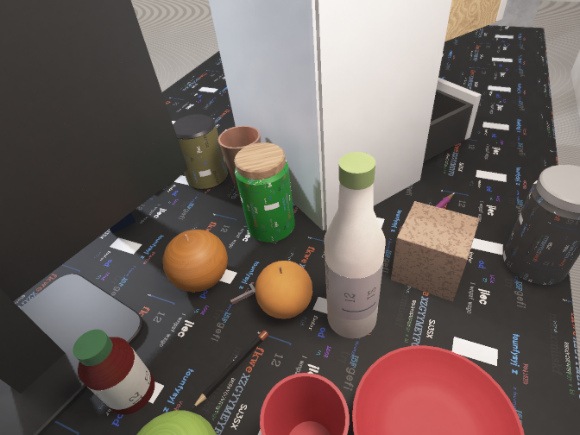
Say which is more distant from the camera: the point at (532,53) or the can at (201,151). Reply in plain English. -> It's the point at (532,53).
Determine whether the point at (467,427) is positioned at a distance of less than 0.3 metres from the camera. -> no
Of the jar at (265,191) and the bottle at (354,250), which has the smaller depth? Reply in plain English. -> The bottle, it seems.
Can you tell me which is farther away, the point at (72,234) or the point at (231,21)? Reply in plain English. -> The point at (231,21), by depth.
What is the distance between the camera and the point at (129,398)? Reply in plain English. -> I'd say 0.397 metres.
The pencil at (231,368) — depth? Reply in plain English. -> I'd estimate 0.432 metres.
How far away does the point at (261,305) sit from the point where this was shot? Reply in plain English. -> The camera is 0.456 metres from the point at (261,305).
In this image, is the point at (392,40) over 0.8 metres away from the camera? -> no
